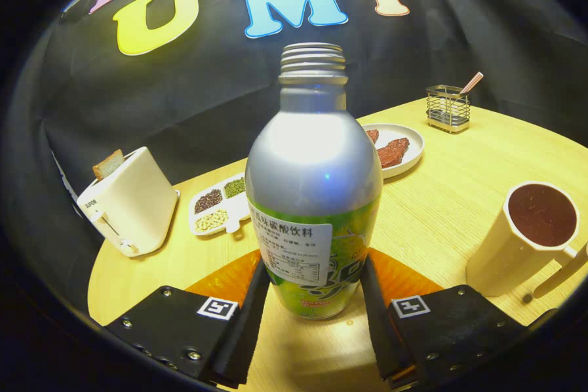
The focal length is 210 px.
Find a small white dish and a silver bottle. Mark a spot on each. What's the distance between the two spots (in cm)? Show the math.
Small white dish: at (392, 132), depth ≈ 44.7 cm
Silver bottle: at (313, 171), depth ≈ 7.5 cm
Gap in the image plane ≈ 18.8 cm
Depth gap = 44.7 - 7.5 = 37.2 cm
Total distance = √(gap in the image plane² + depth gap²) = √(18.8² + 37.2²) = 41.7 cm
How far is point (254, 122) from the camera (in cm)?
54.0
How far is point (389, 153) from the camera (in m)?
0.358
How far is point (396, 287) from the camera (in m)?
0.087
